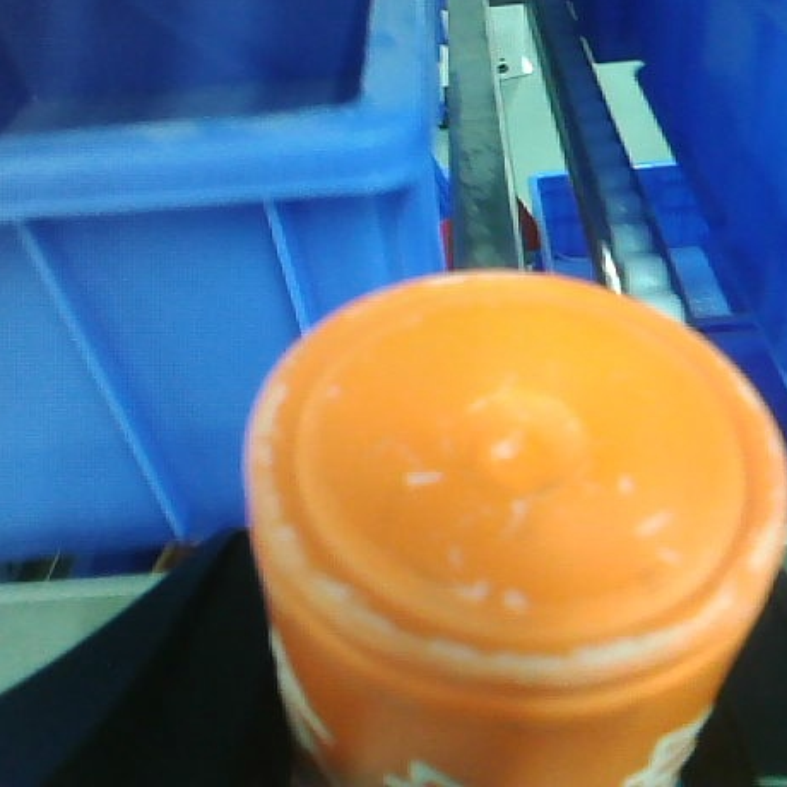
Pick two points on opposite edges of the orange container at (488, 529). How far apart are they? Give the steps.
Real size ≈ 4.7 cm
Edge pixels: (252, 529), (786, 529)
Apparent size = 786 - 252 = 534 px
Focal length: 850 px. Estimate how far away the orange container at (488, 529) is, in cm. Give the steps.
Depth = focal length * real size / apparent size = 850 * 4.7 / 534 = 7.5 cm
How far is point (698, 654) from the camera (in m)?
0.07
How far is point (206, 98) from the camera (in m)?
0.63
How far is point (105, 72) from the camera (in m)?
0.63
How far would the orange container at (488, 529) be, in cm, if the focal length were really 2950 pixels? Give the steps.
Depth = focal length * real size / apparent size = 2950 * 4.7 / 534 = 26.0 cm
